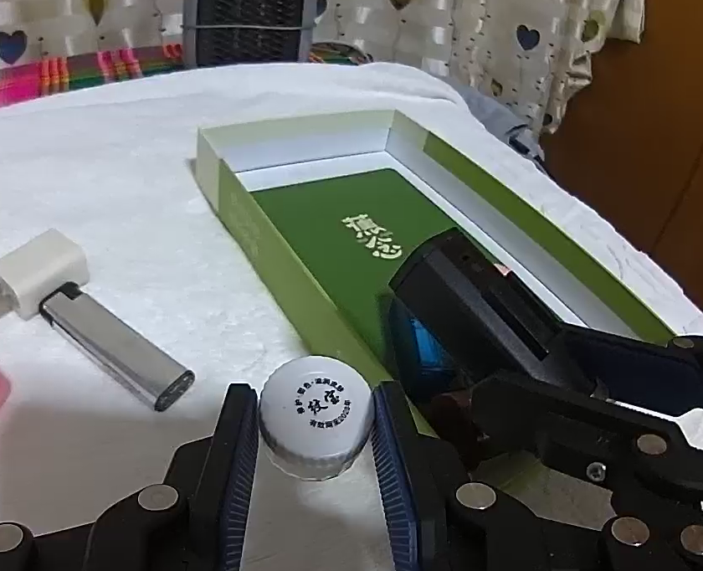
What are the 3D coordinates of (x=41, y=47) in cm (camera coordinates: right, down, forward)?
(-40.4, -31.3, 53.5)

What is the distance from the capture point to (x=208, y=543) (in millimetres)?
70

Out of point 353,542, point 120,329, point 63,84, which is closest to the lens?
point 353,542

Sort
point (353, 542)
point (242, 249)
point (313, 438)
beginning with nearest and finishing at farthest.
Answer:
point (313, 438), point (353, 542), point (242, 249)

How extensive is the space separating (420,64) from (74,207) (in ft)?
2.330

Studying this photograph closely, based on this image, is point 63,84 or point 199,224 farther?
point 63,84

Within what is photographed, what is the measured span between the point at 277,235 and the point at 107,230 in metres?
0.107

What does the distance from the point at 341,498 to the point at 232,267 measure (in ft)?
0.419

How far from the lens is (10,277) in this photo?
192 mm

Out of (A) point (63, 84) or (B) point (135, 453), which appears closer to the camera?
(B) point (135, 453)

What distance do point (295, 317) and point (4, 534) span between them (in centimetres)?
16.6

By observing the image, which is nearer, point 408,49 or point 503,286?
point 503,286

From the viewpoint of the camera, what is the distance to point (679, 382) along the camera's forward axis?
11.7 cm

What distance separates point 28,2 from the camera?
49.0 centimetres

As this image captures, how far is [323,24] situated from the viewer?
779mm

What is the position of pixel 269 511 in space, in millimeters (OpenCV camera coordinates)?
(-27, 78, 164)

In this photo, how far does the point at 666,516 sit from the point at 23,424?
20.5cm

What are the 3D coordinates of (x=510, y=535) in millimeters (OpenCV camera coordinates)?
(25, 38, 69)

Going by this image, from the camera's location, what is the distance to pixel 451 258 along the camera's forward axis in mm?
131

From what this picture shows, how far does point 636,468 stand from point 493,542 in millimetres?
40

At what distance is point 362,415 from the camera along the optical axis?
11.3 centimetres

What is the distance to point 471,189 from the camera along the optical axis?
1.017 ft

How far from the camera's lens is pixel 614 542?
0.065 m
